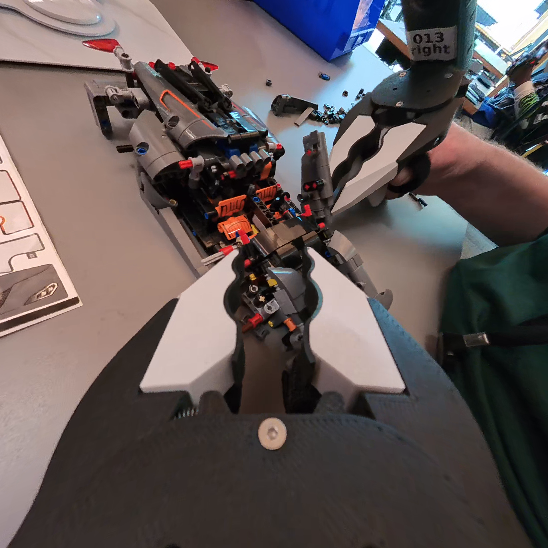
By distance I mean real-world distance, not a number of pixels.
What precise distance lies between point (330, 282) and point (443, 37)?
0.234m

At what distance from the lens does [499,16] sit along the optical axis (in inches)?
138.05

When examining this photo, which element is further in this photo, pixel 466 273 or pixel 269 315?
pixel 466 273

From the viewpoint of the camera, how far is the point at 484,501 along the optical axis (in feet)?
0.142

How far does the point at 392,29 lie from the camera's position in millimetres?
1302

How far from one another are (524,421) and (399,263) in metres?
0.157

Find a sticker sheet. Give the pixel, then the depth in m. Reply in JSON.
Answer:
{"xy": [29, 237], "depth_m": 0.137}

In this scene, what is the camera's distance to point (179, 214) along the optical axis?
17.5 cm

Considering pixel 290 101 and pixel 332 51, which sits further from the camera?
pixel 332 51

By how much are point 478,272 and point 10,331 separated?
37.8cm

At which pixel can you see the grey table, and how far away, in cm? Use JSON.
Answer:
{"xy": [89, 207], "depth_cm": 15.8}

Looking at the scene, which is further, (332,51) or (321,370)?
(332,51)

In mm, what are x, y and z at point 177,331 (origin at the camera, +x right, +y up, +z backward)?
(-33, -19, -78)

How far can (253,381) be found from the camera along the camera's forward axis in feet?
0.488

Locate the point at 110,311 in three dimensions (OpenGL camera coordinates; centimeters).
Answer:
(-9.7, -2.2, -13.6)

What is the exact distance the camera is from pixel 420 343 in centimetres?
22.0

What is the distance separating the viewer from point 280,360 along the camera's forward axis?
0.162 m

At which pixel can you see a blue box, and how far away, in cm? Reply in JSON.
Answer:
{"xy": [320, 23], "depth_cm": 43.0}

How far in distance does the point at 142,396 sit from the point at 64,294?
113mm

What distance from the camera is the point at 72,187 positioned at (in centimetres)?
16.0
